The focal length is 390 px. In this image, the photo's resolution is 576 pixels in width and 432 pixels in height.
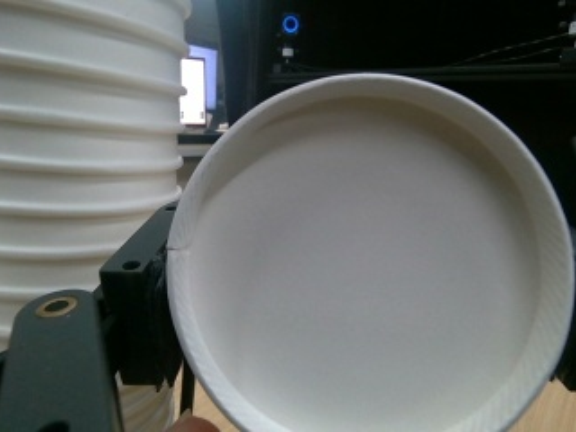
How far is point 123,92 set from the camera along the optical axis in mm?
133

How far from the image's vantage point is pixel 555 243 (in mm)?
68

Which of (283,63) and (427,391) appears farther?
(283,63)

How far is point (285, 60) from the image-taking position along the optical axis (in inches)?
59.66

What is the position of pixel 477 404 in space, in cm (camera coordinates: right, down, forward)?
(3.6, 3.6, 7.2)

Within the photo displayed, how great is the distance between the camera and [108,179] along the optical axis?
0.441 feet

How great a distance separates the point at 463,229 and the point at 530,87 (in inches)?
44.75

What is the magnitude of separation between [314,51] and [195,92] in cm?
90.7

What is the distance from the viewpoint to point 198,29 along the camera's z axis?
82.72 inches

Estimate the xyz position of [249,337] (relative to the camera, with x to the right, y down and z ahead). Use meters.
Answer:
(-0.008, 0.024, 0.077)

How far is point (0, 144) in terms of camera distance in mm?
122

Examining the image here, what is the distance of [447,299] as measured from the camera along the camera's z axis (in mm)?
76

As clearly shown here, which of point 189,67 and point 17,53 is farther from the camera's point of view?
point 189,67

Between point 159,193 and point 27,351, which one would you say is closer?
point 27,351

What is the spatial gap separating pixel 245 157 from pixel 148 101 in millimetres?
81

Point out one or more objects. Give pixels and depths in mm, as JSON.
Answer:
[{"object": "cup", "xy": [375, 261], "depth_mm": 77}]

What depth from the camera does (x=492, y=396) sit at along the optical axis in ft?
0.235
